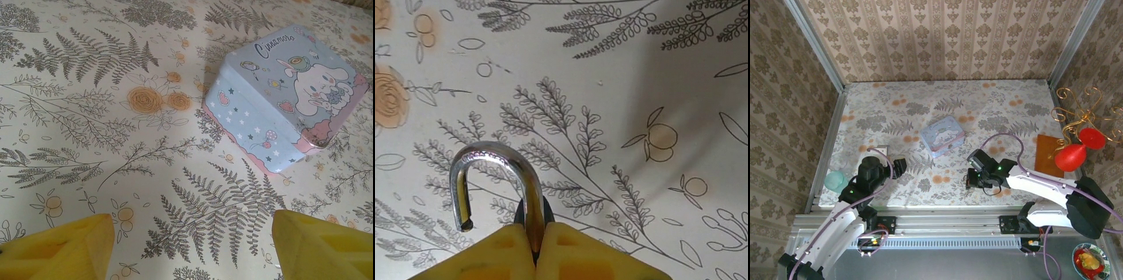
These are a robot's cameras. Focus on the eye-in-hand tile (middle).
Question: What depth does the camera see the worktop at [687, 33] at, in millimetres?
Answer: 106 mm

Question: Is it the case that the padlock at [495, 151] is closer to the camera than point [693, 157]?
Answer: Yes

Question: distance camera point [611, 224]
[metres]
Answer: 0.135 m

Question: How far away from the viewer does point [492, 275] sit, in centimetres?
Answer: 7.4 cm

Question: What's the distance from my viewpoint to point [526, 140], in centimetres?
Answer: 13.4 cm

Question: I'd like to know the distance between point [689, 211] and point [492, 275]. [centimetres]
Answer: 7.7 cm

